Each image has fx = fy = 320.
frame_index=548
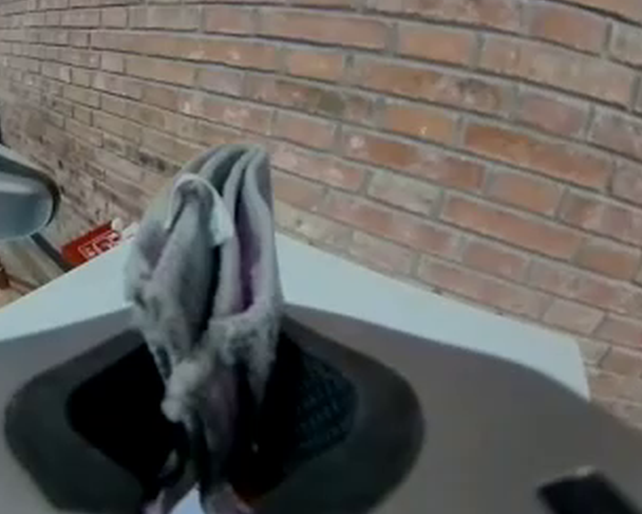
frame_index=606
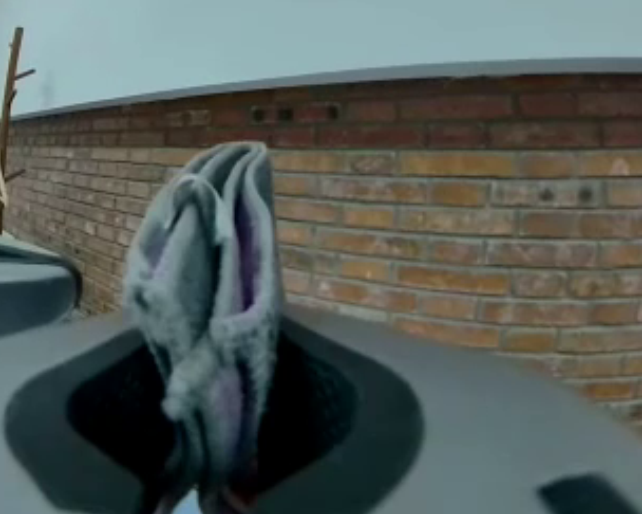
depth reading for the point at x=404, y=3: 475 mm
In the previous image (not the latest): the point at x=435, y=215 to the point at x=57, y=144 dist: 1190 mm
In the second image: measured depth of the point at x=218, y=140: 794 mm
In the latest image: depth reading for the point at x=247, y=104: 746 mm
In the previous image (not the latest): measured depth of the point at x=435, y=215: 540 mm
